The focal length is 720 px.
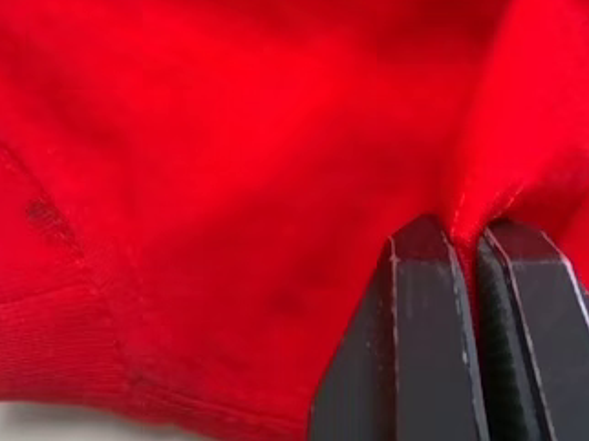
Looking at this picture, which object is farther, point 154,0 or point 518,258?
point 154,0

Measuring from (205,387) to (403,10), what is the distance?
6.9 cm

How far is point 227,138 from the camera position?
0.366 ft

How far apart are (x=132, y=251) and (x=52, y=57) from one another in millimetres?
35

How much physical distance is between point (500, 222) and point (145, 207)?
5.0 centimetres

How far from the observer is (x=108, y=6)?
0.384 feet

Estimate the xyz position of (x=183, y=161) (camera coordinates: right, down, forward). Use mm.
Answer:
(-16, -9, 109)

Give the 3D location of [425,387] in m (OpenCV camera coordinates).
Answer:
(0.011, 0.014, 0.061)

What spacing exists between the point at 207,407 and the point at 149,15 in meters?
0.063

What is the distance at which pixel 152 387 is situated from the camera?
9.3 centimetres

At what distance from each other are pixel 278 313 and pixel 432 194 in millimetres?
30

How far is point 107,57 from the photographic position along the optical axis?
115 mm

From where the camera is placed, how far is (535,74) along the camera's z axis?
10.0 centimetres

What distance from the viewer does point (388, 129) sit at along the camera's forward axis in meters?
0.114

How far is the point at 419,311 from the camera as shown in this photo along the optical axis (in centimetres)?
6.8

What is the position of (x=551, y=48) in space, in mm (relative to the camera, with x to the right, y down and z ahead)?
(39, -26, 104)

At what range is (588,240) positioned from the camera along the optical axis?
107mm

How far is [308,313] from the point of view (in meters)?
0.102
